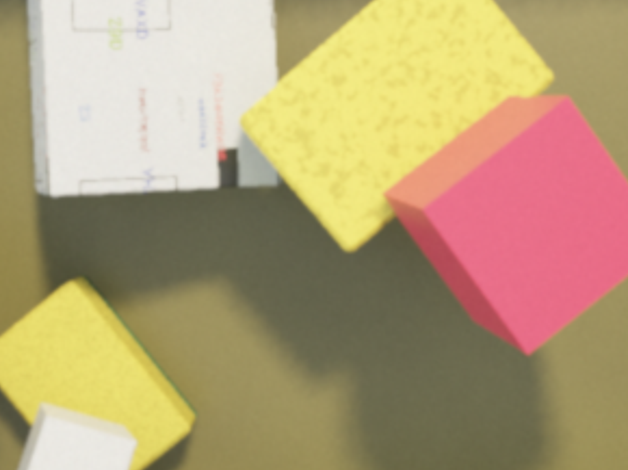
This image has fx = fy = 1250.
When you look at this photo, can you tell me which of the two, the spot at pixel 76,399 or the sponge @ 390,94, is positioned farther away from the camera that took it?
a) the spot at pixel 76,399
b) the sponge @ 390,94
a
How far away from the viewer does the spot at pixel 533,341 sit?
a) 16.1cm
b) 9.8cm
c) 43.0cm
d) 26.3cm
c
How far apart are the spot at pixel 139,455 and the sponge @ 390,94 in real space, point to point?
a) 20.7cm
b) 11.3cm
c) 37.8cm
a
